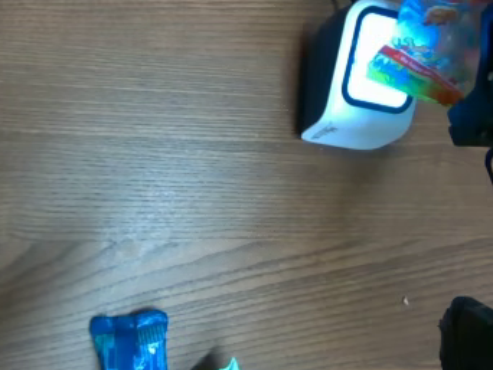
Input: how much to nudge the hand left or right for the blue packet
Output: Left 5 cm
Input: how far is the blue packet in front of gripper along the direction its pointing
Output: 20 cm
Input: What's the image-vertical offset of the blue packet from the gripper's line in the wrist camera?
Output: Down 22 cm
